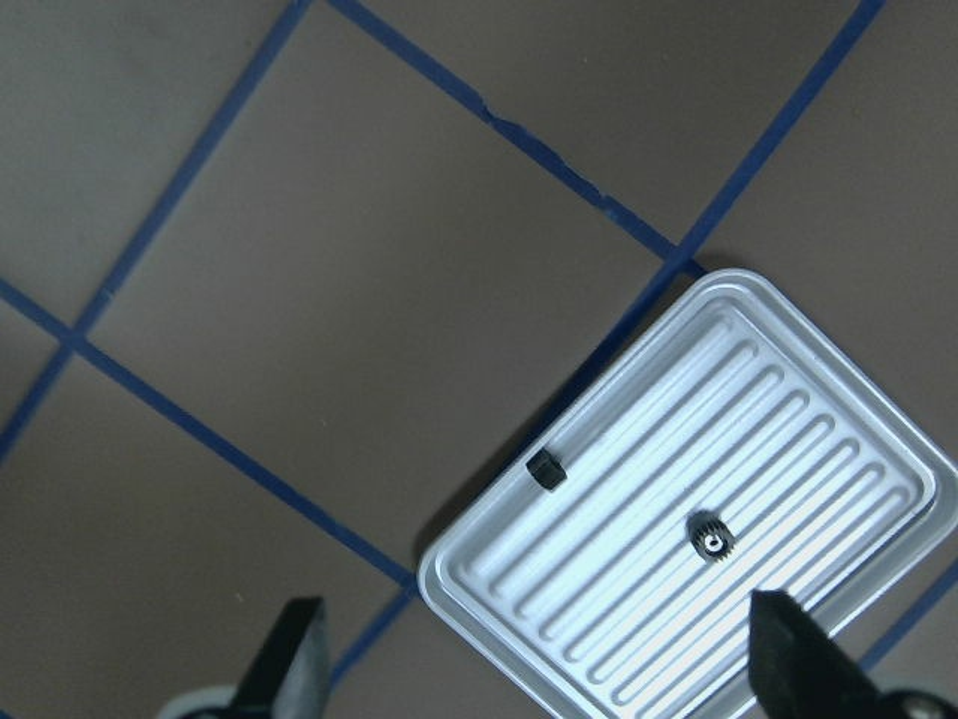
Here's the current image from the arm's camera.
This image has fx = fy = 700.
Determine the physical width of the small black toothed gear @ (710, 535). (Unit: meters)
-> 0.021 m
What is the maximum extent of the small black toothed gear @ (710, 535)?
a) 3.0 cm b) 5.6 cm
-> a)
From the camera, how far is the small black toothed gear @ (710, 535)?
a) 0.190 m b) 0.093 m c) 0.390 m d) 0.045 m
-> c)
